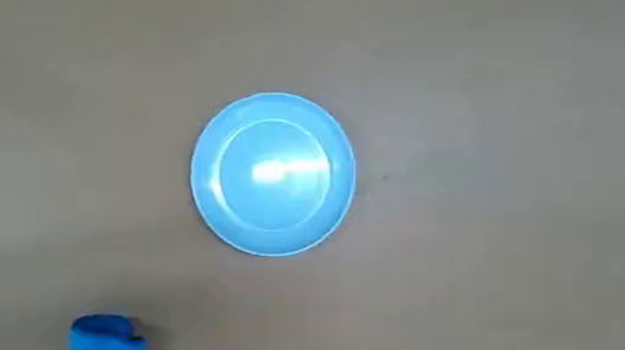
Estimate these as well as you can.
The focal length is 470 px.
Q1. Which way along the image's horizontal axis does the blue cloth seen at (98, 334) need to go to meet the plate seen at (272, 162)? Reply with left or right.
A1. right

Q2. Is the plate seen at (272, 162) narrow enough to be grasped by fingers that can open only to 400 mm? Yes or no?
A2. yes

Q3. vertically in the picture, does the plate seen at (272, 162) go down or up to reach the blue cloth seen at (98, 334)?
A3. down

